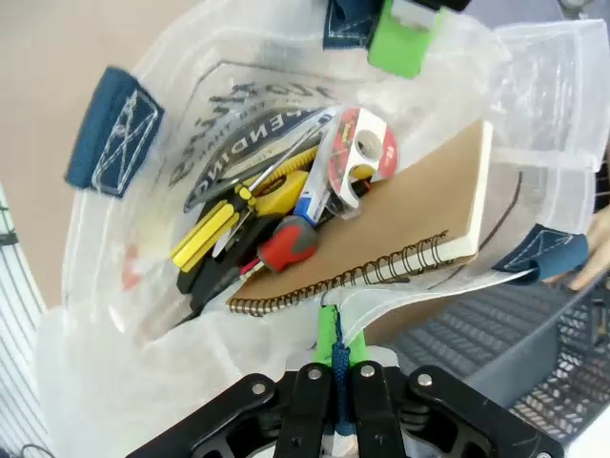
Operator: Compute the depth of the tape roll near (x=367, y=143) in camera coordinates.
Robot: About 27.8 centimeters.
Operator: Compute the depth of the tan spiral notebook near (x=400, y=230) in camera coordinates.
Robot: About 18.9 centimeters.
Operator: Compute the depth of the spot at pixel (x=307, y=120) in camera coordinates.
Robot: About 31.1 centimeters.
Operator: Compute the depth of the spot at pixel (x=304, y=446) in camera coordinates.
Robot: About 7.1 centimeters.
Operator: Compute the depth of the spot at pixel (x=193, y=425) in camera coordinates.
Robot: About 7.8 centimeters.
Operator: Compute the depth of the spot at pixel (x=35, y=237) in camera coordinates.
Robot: About 28.9 centimeters.
